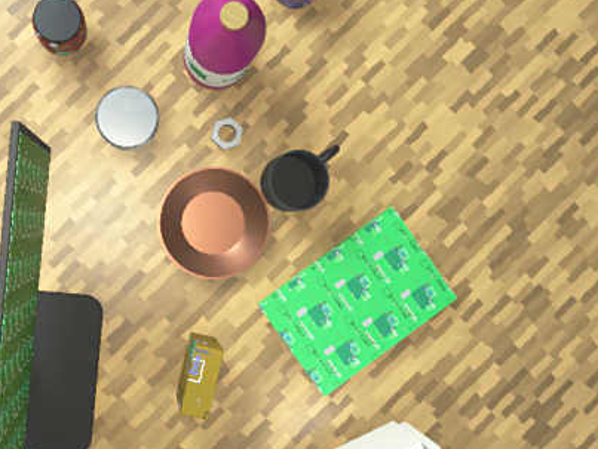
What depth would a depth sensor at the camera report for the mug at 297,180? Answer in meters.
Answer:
1.5 meters
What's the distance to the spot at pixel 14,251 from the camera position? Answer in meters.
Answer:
1.1 meters
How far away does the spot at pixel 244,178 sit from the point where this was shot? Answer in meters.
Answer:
1.5 meters
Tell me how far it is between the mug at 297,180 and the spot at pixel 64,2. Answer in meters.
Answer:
0.4 meters
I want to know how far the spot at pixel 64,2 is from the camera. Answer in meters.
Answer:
1.4 meters
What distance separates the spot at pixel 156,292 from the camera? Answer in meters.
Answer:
1.5 meters
